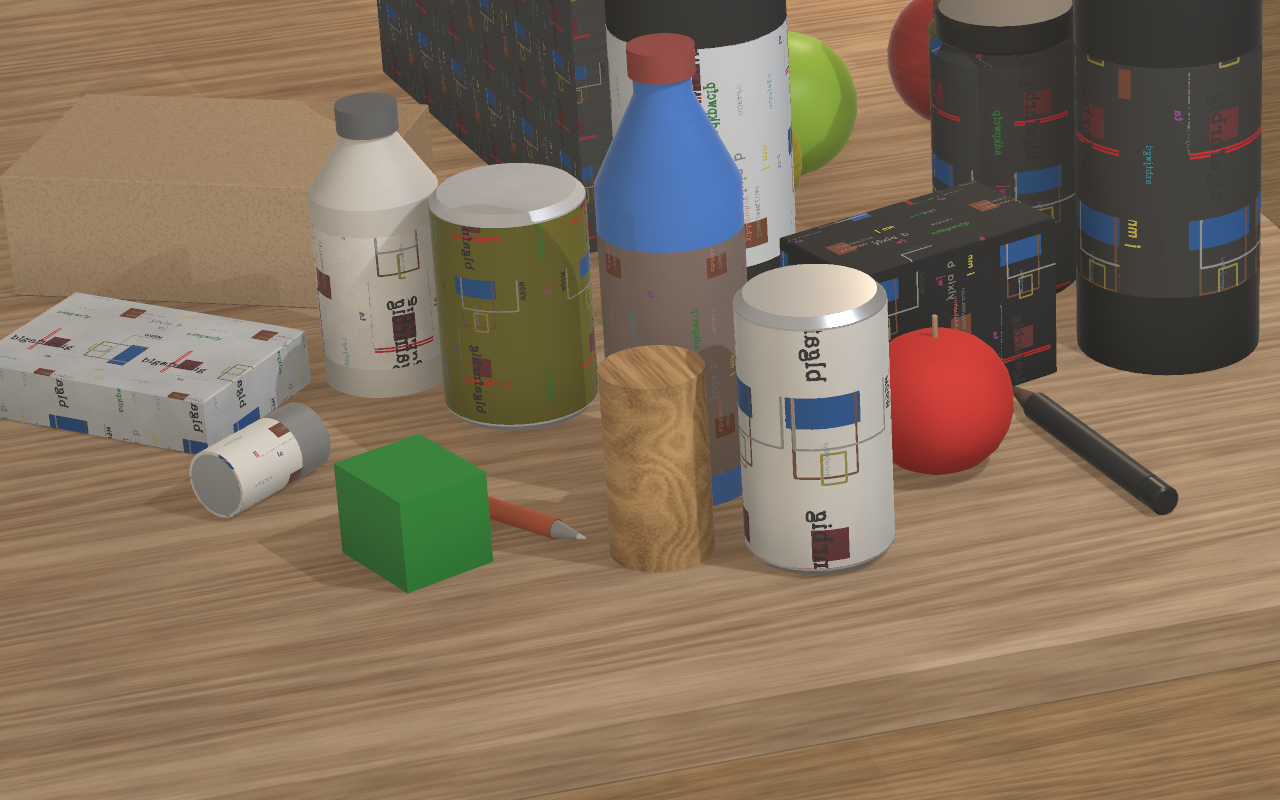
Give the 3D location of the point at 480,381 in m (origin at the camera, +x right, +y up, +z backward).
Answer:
(-0.075, 0.009, -1.832)

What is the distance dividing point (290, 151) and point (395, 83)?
29.2cm

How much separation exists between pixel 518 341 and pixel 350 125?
133 mm

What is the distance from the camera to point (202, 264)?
6.546 ft

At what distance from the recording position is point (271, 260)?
78.14 inches

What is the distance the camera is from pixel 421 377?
74.29 inches

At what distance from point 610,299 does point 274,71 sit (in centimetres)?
64.8

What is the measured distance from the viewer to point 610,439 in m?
1.685

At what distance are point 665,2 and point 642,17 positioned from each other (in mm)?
16

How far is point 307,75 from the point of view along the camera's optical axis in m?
2.316

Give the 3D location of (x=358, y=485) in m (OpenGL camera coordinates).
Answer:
(-0.123, -0.037, -1.704)

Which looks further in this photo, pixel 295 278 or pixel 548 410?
pixel 295 278

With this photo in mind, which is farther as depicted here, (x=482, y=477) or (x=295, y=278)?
(x=295, y=278)

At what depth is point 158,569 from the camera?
1730mm

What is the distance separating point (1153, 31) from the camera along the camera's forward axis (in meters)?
1.787

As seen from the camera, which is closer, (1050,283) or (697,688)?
(697,688)

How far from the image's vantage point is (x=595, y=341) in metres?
1.859
